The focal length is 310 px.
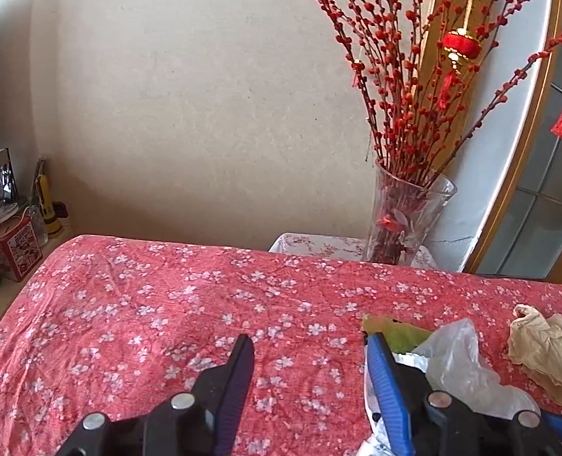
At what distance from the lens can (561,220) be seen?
45.66 inches

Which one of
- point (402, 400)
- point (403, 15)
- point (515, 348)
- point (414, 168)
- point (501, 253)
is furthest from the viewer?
point (501, 253)

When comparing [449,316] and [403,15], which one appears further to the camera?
[403,15]

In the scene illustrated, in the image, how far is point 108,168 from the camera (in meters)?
0.77

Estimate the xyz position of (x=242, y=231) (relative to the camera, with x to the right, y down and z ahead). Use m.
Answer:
(-0.108, 0.009, 0.875)

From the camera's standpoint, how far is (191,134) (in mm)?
729

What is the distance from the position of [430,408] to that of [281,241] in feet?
2.09

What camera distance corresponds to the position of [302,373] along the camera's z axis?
18.7 cm

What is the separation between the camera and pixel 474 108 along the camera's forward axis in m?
0.66

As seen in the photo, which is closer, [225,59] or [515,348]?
[515,348]

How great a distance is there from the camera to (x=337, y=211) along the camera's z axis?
0.84 meters

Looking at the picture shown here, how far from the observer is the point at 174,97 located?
67.9 cm

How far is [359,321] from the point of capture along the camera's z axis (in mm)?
232

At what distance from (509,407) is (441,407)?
0.418ft

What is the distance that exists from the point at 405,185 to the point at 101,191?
0.81m

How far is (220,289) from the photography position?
248 mm

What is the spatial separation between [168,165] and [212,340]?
0.67m

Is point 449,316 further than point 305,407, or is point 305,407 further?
point 449,316

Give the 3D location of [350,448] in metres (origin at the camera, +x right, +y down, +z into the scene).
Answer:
(0.038, 0.126, 0.142)

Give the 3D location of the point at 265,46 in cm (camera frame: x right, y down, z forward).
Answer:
(-4.4, -41.4, 62.0)

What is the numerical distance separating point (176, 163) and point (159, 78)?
23.2cm

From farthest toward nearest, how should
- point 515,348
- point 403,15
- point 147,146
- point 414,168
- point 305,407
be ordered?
1. point 147,146
2. point 403,15
3. point 414,168
4. point 515,348
5. point 305,407

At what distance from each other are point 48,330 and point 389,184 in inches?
17.60
